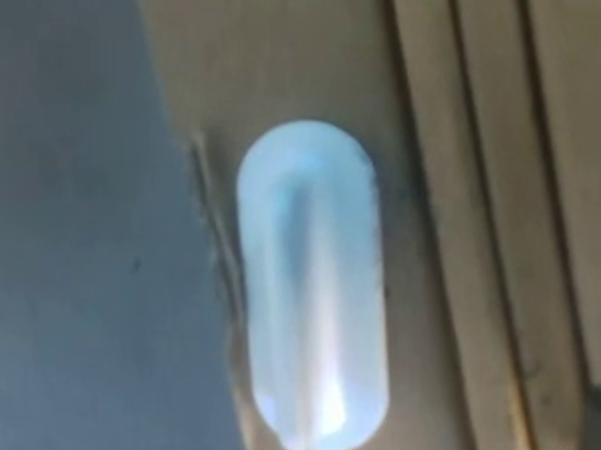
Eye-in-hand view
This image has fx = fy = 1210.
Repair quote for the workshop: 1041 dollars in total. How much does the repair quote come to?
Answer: 1041 dollars
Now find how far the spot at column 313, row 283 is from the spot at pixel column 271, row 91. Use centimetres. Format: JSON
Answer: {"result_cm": 2.3}
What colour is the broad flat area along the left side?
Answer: The area on the left is a dull blue-grey.
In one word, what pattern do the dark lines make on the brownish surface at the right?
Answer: Stripes
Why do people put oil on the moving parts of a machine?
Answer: Oil reduces friction so the parts move smoothly and wear out more slowly.
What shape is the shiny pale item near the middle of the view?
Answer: It is a long shape with rounded ends, like a pill.
